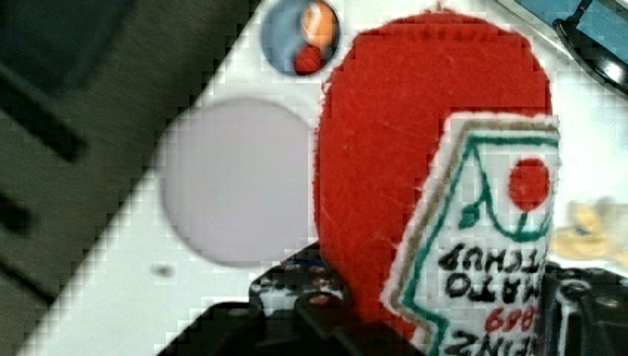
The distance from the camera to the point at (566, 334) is 11.7 centimetres.
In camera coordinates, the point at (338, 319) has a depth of 10.1 centimetres.
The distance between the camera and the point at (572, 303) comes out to 11.6 centimetres.
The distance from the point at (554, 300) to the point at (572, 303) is 0.5 centimetres.
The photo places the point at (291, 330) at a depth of 10.7 centimetres.
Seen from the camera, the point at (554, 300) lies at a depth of 12.1 centimetres.
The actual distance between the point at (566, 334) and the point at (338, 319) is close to 6.1 centimetres.
